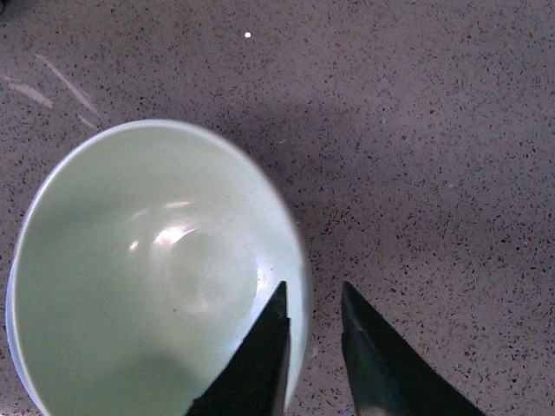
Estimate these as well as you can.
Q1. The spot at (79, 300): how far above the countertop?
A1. 1.4 inches

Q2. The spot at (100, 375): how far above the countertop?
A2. 1.5 inches

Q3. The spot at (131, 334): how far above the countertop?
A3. 0.8 inches

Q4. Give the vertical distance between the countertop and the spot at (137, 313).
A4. 0.6 inches

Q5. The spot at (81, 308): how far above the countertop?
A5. 1.4 inches

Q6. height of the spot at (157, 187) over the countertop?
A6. 1.3 inches

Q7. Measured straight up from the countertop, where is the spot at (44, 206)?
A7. 2.4 inches

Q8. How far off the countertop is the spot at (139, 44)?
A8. 0.0 inches

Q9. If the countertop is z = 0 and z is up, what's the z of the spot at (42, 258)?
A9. 2.1 inches

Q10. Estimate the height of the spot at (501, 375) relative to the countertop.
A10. 0.0 inches

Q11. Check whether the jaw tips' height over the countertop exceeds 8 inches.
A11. no

